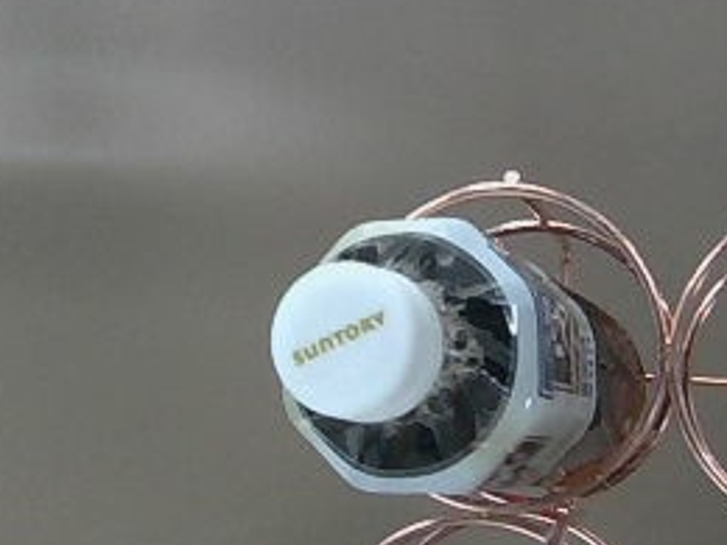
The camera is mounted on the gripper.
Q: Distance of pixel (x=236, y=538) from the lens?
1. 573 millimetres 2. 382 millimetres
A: 1
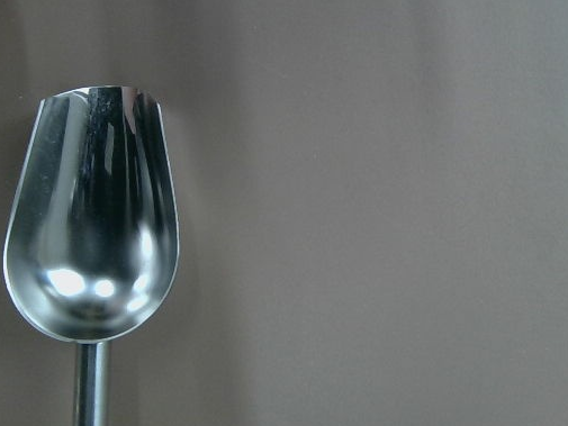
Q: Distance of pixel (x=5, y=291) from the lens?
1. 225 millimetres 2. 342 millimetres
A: 2
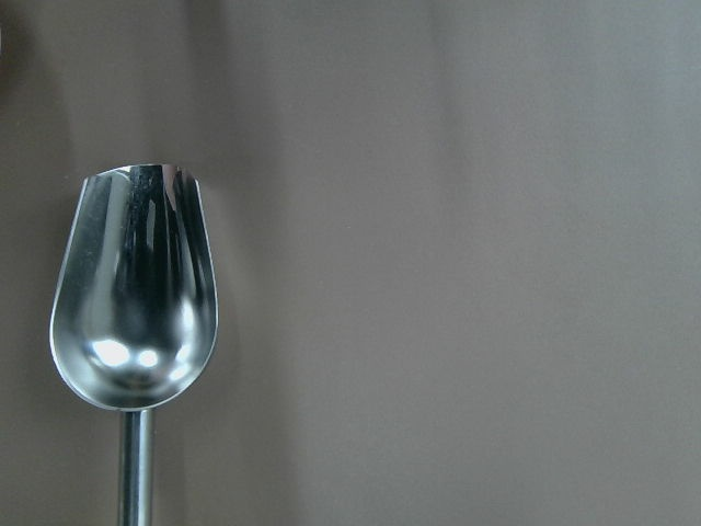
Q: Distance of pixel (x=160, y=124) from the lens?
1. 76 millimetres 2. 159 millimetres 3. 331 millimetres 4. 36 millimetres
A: 3
